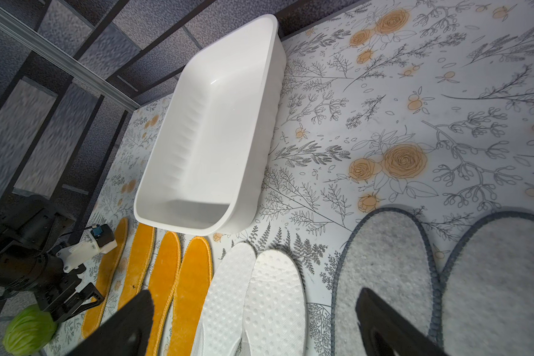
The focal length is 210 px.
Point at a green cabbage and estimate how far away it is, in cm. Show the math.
Location: (32, 328)
Endpoints: (14, 317), (41, 347)
Apparent span = sqrt((41 - 14)^2 + (347 - 317)^2) = 40 px
Actual span: about 8.9 cm
Distance from the camera = focal length * actual span / apparent span = 210 * 8.9 / 40 = 46.7 cm
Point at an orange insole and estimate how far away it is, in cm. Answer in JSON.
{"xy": [195, 272], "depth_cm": 32.1}
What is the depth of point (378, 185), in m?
0.225
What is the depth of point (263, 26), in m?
0.359
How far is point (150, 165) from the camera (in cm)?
39.5
